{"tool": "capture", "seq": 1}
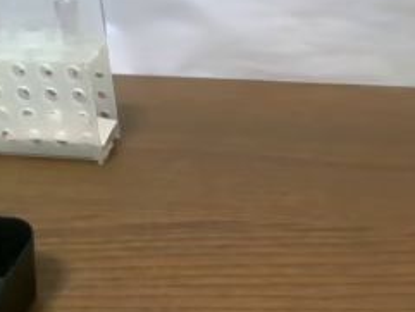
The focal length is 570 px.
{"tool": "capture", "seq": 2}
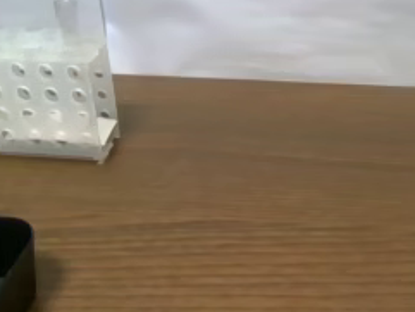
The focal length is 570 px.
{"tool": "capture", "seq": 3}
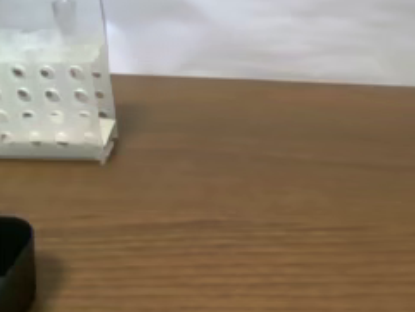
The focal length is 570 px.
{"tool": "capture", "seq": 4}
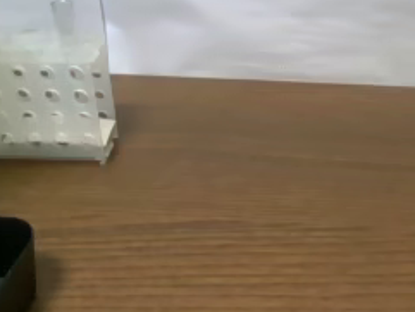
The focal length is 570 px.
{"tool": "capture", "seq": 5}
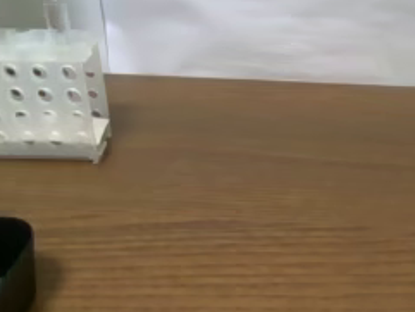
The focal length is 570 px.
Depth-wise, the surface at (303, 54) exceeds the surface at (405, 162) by 5.4 inches.
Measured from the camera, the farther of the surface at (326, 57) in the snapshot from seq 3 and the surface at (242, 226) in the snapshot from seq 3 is the surface at (326, 57) in the snapshot from seq 3.
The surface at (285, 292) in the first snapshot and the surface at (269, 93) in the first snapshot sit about 11.7 inches from each other.
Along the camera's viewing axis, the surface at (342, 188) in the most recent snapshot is 17.4 inches out.
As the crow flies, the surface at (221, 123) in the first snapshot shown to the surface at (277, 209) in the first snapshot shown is 5.9 inches.
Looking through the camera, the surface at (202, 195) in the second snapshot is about 17.4 inches away.
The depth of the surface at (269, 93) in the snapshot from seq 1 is 23.7 inches.
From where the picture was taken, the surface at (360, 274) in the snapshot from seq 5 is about 13.9 inches away.
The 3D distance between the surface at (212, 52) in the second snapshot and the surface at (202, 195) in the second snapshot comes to 9.1 inches.
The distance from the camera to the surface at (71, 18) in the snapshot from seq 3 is 23.8 inches.
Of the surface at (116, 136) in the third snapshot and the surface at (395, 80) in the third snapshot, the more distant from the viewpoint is the surface at (395, 80) in the third snapshot.
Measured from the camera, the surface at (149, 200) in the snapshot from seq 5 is 17.3 inches away.
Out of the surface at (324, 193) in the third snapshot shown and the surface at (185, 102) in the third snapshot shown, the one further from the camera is the surface at (185, 102) in the third snapshot shown.
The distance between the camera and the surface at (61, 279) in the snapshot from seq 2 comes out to 14.5 inches.
